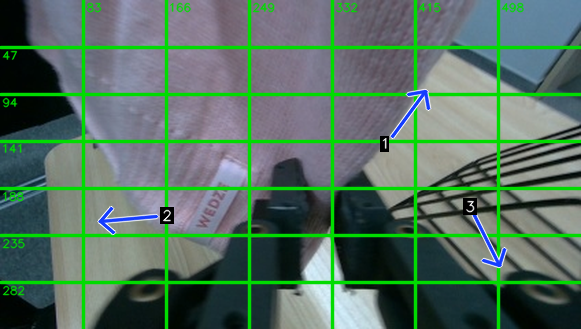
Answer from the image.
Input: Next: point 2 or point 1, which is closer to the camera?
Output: point 2
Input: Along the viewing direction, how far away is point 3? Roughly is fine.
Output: 11 in
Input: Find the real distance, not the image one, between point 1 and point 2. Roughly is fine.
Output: 18 in
